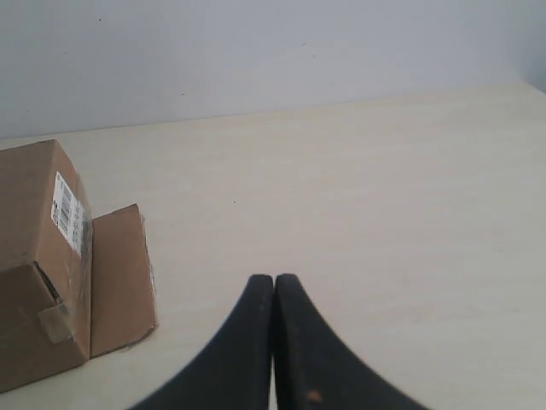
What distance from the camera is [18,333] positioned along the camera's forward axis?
0.919 feet

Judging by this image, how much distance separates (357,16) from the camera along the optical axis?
0.600 metres

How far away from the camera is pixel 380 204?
440 mm

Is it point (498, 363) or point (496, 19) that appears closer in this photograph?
point (498, 363)

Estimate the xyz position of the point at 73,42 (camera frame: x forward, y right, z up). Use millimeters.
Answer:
(598, -279, 208)

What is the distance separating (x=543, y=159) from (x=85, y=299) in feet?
1.615

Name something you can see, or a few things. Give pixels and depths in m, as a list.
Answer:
- box (34, 256): 0.265 m

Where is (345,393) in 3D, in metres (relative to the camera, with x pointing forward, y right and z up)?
(0.064, 0.011, -0.031)

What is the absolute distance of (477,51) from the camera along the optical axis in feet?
2.096

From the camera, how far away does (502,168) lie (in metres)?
0.471

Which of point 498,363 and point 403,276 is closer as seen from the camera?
point 498,363

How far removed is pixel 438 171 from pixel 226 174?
0.249 meters

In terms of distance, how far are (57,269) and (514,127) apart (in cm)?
53.9

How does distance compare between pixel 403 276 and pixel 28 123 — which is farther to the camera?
pixel 28 123

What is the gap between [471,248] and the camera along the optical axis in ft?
1.228

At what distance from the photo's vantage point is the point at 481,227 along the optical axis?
15.59 inches

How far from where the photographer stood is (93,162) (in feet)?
1.921

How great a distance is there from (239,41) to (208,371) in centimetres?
59.4
